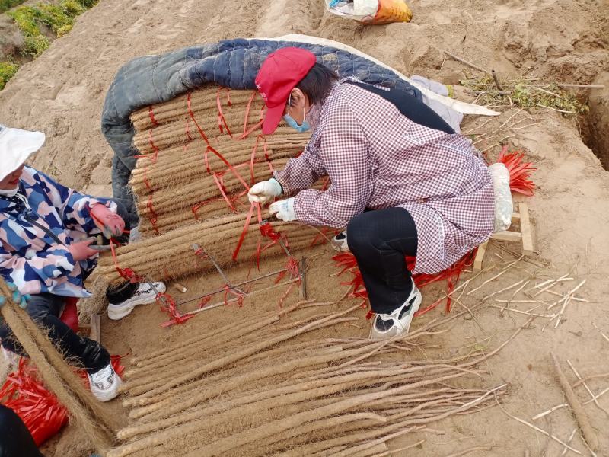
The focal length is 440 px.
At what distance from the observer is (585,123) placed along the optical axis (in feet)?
13.6

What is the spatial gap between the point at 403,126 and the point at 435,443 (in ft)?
4.78

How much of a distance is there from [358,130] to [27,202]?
1959 millimetres

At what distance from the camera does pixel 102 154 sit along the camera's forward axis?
17.1 ft

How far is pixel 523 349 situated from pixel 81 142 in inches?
213

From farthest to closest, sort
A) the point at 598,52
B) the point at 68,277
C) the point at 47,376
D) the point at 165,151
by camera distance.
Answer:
the point at 598,52 → the point at 165,151 → the point at 68,277 → the point at 47,376

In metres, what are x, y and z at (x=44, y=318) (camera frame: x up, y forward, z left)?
(-0.48, 2.30, 1.37)

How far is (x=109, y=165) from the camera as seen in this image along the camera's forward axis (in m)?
5.03

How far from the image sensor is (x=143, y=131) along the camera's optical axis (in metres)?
3.50

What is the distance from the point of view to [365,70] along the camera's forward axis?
3.45m

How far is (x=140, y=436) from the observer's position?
1949mm

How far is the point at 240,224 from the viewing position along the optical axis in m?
2.79

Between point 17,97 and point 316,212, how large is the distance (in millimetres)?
6326

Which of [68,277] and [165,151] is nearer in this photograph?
[68,277]

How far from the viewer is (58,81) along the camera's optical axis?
6.72 meters

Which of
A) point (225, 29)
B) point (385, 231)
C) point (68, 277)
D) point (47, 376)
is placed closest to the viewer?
point (47, 376)

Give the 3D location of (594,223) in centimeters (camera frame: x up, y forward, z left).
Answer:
(3, 274, -183)

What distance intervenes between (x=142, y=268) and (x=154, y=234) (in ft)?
1.86

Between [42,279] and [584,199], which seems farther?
[584,199]

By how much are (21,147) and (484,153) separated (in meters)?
3.19

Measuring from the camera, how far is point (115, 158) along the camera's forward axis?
392 centimetres

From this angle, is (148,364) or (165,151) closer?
(148,364)

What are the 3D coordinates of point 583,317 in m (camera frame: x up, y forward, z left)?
(-0.47, 2.29, -1.47)
